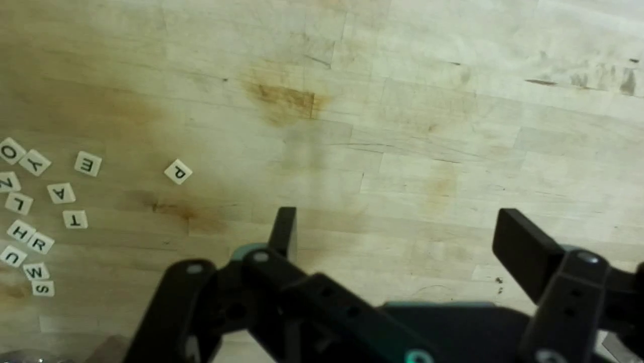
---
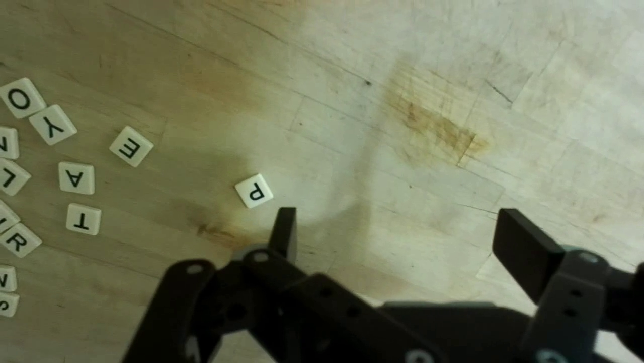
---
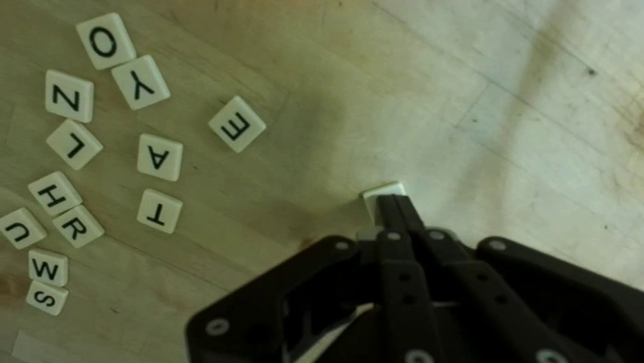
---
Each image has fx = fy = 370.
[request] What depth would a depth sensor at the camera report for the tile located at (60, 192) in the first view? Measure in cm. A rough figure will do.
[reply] About 34 centimetres from the camera.
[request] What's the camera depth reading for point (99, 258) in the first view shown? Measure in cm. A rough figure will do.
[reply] Somewhere near 38 centimetres.
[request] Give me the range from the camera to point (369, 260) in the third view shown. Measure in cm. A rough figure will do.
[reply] Roughly 12 centimetres.
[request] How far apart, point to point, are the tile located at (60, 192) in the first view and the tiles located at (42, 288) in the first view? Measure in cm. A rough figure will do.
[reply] roughly 12 centimetres
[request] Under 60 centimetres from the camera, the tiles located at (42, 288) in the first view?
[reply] yes
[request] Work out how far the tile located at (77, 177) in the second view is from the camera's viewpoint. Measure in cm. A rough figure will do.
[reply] Looks like 23 centimetres.
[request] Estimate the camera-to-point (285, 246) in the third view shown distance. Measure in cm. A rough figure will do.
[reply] I'd say 19 centimetres.
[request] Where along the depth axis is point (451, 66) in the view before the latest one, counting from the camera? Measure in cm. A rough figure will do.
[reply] It's roughly 22 centimetres from the lens.
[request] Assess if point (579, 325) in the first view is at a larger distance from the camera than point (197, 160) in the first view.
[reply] no
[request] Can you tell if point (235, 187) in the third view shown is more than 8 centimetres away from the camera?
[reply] yes
